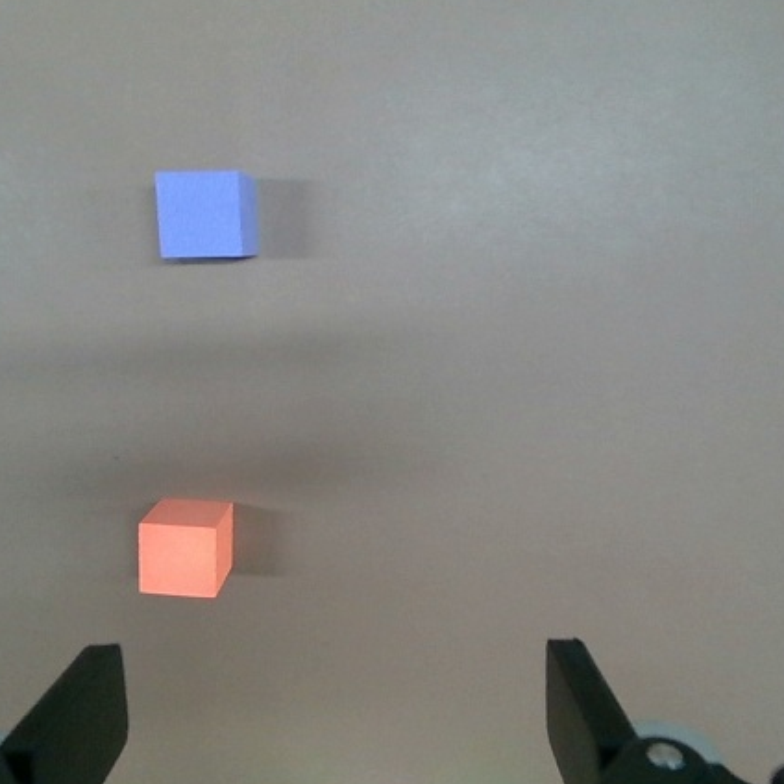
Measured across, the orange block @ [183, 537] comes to 7.3 cm.
